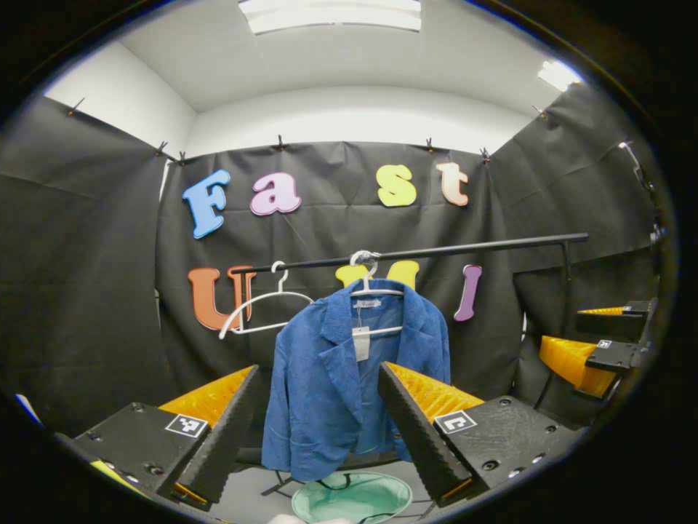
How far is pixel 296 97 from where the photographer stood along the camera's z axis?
1433 mm

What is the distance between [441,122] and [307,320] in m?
1.815

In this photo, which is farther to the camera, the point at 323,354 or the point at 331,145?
the point at 331,145

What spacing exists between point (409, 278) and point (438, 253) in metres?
0.537

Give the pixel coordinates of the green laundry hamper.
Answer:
(352, 498)

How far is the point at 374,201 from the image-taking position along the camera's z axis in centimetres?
96.6

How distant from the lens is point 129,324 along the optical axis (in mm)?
539

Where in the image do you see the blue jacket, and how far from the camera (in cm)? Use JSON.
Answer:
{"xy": [351, 378], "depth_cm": 37.5}

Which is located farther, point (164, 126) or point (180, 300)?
point (164, 126)

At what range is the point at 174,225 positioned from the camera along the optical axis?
2.603 feet

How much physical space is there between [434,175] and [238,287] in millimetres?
1025

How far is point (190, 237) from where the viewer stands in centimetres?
81.8

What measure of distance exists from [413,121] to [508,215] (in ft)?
3.453

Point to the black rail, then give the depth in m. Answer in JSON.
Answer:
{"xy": [438, 252], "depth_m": 0.388}

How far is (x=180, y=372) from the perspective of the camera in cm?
72.2

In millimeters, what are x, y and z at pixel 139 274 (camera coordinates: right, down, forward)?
(-816, 52, 639)

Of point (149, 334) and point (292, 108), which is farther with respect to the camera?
point (292, 108)

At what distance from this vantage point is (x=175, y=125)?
1.136 m

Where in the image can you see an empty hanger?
(263, 306)

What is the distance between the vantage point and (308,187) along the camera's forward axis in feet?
3.060

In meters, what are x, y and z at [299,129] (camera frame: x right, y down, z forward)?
(-0.319, -1.080, 1.394)
